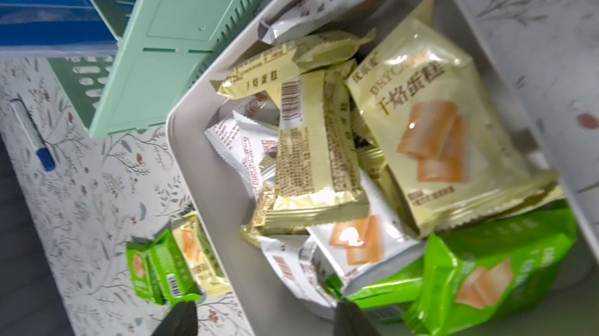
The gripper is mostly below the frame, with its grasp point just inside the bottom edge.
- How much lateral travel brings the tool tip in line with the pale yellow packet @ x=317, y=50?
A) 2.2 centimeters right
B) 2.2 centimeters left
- A)
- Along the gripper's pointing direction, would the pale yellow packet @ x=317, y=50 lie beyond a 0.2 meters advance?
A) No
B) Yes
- A)
